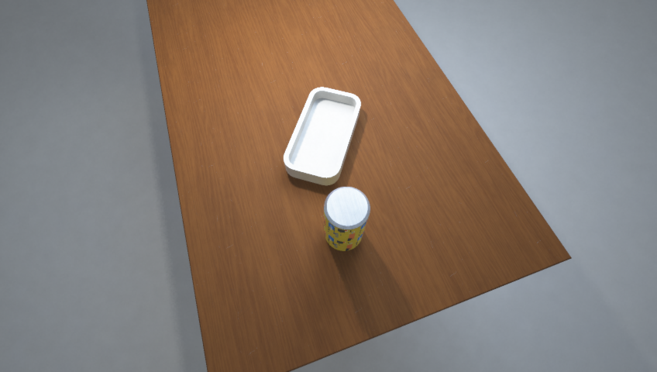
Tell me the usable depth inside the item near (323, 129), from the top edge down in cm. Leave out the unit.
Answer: 2
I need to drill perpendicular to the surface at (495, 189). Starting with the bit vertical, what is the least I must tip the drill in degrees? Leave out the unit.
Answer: 0
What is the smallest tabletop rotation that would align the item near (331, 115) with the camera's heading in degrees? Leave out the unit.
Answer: 16
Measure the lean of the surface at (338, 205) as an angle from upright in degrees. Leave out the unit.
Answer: 90
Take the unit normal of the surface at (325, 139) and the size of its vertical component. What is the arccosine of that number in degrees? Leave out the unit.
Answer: 0
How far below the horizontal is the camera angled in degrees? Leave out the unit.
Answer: 64
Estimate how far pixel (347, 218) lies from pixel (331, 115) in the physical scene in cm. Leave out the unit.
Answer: 29
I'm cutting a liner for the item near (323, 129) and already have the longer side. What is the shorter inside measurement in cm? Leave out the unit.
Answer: 9
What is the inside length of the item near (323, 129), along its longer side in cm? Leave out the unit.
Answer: 19
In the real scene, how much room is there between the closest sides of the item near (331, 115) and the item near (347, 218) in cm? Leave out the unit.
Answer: 6
